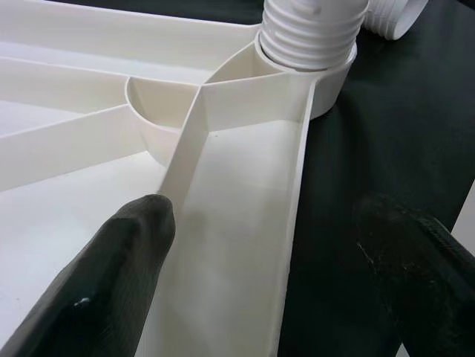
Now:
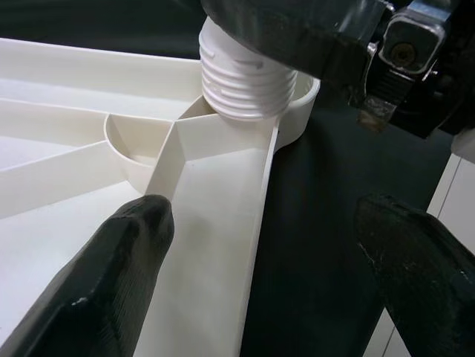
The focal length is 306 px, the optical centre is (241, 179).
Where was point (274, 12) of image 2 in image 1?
moved
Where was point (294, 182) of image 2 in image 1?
[321, 158]
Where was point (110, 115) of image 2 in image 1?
[131, 78]
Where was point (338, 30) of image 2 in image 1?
out of view
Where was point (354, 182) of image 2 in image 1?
[385, 160]
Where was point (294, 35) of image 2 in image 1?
out of view
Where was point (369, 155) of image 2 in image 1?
[402, 132]
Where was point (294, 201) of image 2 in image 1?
[321, 178]
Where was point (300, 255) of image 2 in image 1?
[328, 234]
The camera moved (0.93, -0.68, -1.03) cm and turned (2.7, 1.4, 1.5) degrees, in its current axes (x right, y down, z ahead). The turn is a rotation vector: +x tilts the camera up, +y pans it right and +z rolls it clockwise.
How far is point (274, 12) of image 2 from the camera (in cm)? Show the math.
In image 1: it moved, so can't triangulate
Depth ≈ 7.4 cm
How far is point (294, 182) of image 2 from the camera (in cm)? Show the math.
In image 1: (321, 158)
Lens distortion: small
Corrected for the turn = (321, 158) rotated by (-2.7, -1.4, -1.5) degrees = (313, 171)
Shift in x = 313 − 294 = 19 px
Pixels from centre = 313 − 241 = 72 px
Depth = (focal length × move right − pixels from centre × move ahead) ÷ shift = (306 × 0.93 − 72 × (-1.03)) ÷ 19 = (284.58 − (-74.16)) ÷ 19 = 358.74 ÷ 19 = 18.9 cm
